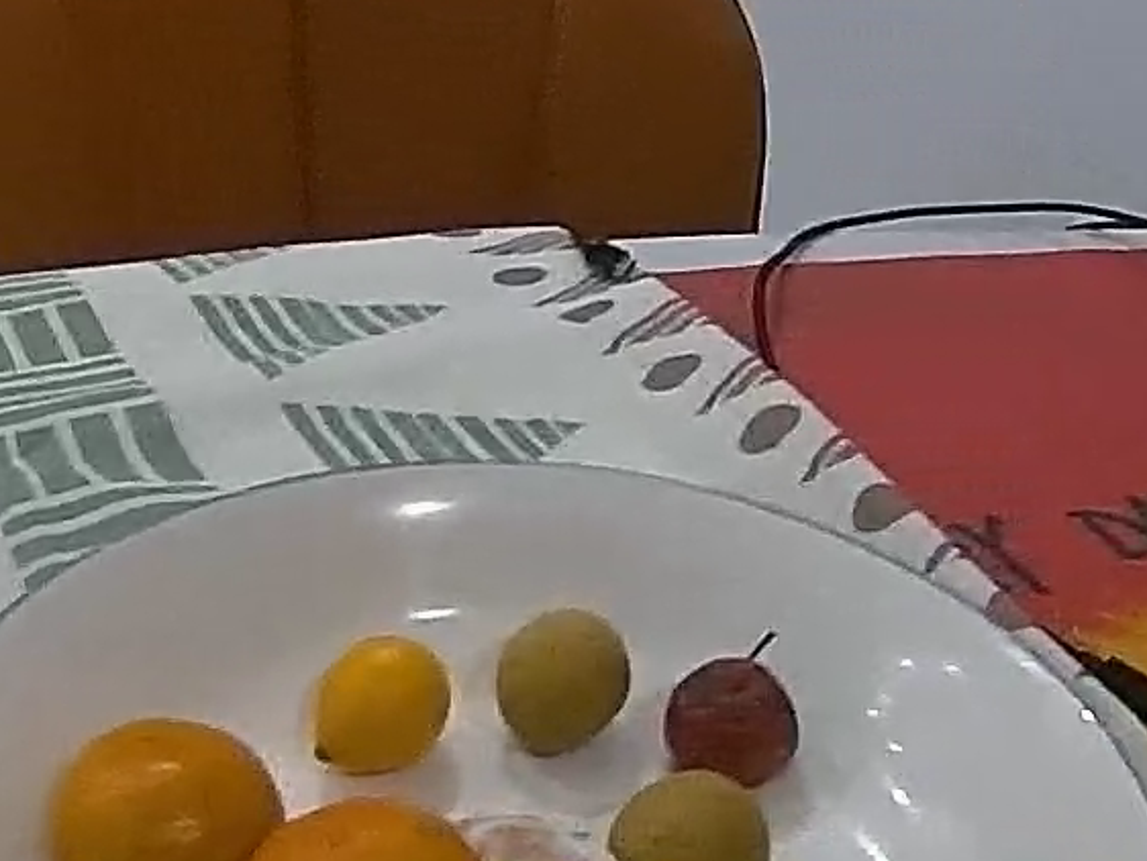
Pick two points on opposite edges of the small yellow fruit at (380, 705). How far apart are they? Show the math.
True span ≈ 2.6 cm
Endpoints: (309, 705), (452, 705)
Span in pixels = 452 − 309 = 143 px
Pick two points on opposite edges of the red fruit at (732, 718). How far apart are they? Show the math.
True span ≈ 2.5 cm
Endpoints: (667, 703), (798, 734)
Span in pixels = √((798 − 667)² + (734 − 703)²) = 135 px
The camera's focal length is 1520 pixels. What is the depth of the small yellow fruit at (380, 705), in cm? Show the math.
Distance from the camera = focal length × true span ÷ span in pixels = 1520 × 2.6 ÷ 143 = 27.6 cm
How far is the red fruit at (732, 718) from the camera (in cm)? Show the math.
Distance from the camera = focal length × true span ÷ span in pixels = 1520 × 2.5 ÷ 135 = 28.1 cm
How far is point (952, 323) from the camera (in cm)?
52.9
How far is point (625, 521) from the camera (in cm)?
31.0
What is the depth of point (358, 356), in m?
0.418
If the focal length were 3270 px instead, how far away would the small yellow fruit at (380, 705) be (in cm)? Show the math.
Distance from the camera = focal length × true span ÷ span in pixels = 3270 × 2.6 ÷ 143 = 59.5 cm
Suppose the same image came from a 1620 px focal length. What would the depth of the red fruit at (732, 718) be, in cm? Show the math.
Distance from the camera = focal length × true span ÷ span in pixels = 1620 × 2.5 ÷ 135 = 30.0 cm
